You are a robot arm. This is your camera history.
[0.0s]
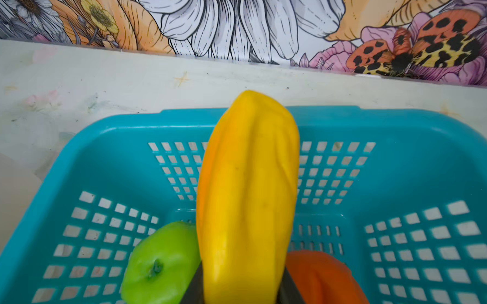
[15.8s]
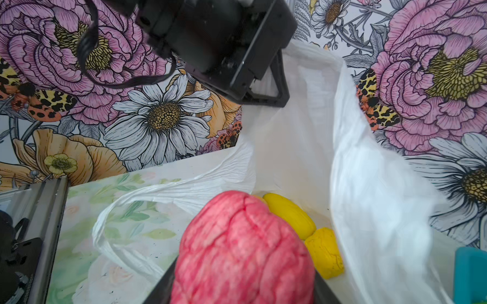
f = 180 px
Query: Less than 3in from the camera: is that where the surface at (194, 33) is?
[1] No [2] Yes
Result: 1
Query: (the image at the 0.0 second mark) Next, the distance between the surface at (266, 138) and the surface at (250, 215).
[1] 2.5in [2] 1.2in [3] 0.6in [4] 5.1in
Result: 2
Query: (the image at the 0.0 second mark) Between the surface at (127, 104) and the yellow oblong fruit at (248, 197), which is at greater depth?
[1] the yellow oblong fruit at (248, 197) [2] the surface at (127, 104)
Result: 2
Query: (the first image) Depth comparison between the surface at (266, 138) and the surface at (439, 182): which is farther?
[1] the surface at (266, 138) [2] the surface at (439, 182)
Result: 2
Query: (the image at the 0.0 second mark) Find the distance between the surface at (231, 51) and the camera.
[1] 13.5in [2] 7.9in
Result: 1
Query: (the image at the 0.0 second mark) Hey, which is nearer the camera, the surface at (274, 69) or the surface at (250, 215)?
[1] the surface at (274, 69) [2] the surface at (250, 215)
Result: 2
